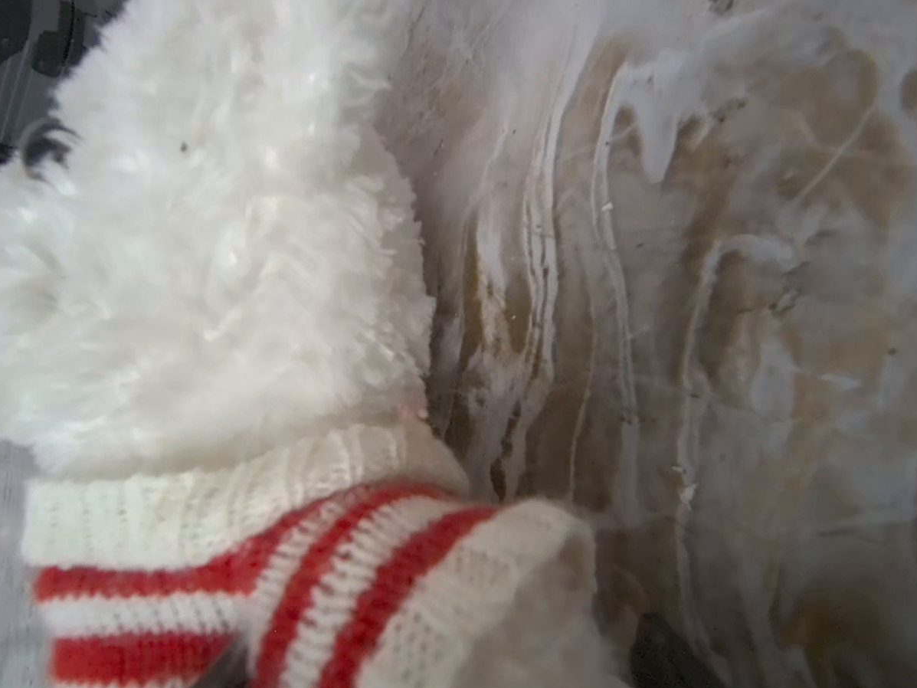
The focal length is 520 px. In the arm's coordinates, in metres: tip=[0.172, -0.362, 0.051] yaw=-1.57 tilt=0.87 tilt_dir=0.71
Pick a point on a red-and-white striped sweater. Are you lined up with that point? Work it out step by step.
Red-and-white striped sweater: pixel (217, 594)
Where the gripper would land if lowered vertically: (447, 659)
Offset right in the picture ≈ -0.025 m
Offset up in the picture ≈ 0.013 m
Picture right, in the arm's axes = (cos(yaw), sin(yaw)) = (cos(-1.57), sin(-1.57)) = (0.001, -1.000)
Picture up, in the arm's axes = (-sin(yaw), cos(yaw)) = (1.000, 0.001)
Move = offset right · picture right + offset up · picture up = -0.025 · (0.001, -1.000) + 0.013 · (1.000, 0.001) = (0.013, 0.025) m
Target = tip + move = (0.172, -0.362) + (0.013, 0.025) = (0.185, -0.337) m
Length of the move = √(0.013² + 0.025²) = 0.028 m
Lined up (within 0.02 m)? 0.028 ≥ 0.02, so no
